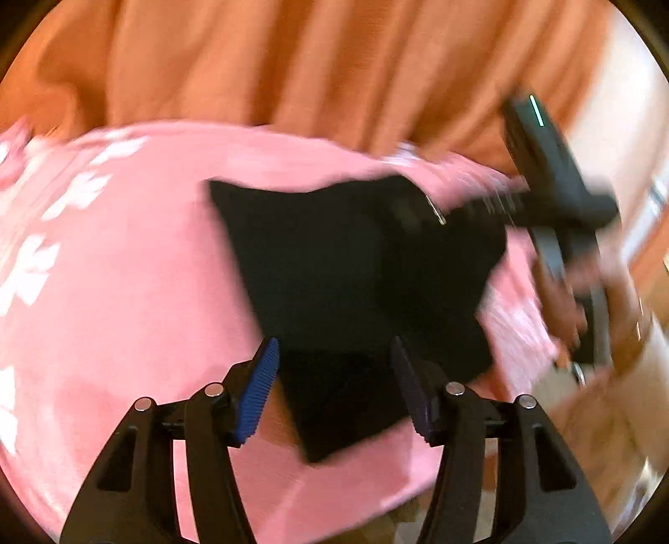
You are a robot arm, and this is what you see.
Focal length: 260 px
Need depth of pixel 135,297 from the camera. Measure in cm. 16.3
Report the depth value at the pink blanket at 126,293. Measure in cm. 16.1
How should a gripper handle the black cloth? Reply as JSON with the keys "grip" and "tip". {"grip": "pinch an edge or a fold", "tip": "move slowly and keep it clear of the other gripper"}
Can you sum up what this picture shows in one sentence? A black piece of cloth is held over a surface covered in pink fabric with white bow shapes, with orange drapery behind it, gripper jaws in front and a person's hand holding a dark device at the right.
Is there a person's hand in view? Yes, on the right.
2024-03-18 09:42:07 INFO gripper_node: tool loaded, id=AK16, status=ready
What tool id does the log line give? The tool id in the log is AK16.
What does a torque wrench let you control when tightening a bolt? How much torque is applied
How far away does pixel 270,93 sit from the point where this was shot? Measure in cm. 41.1
